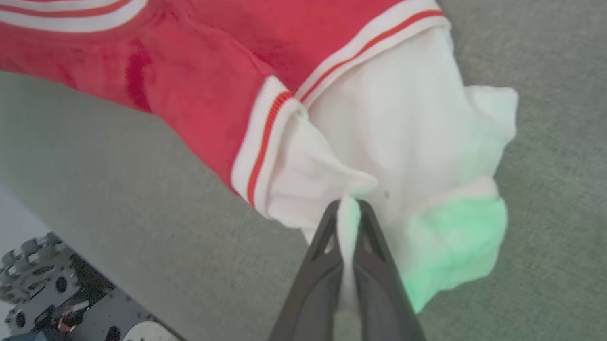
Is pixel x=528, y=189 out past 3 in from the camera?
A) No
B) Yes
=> B
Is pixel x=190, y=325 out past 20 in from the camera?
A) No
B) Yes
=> A
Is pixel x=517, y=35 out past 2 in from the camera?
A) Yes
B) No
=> A
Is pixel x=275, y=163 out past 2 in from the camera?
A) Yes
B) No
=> A
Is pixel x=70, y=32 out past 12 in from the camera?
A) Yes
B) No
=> B
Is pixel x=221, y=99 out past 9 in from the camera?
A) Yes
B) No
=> B
